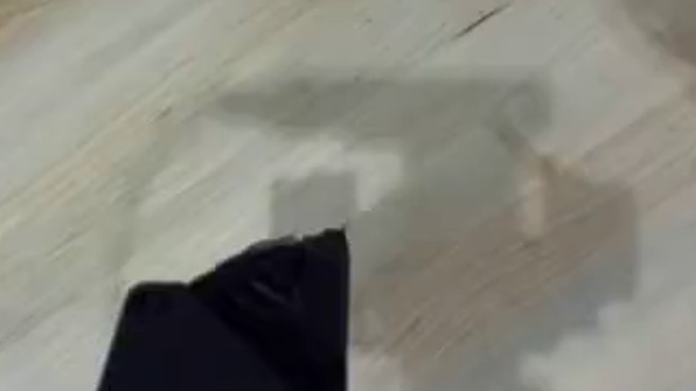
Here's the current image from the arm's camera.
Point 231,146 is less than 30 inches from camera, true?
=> Yes
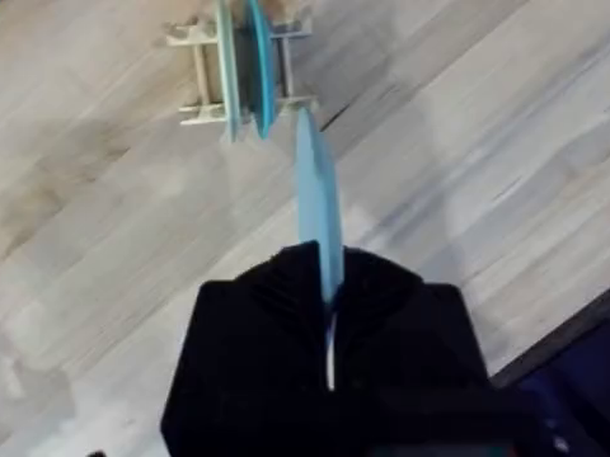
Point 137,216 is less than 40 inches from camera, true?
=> Yes
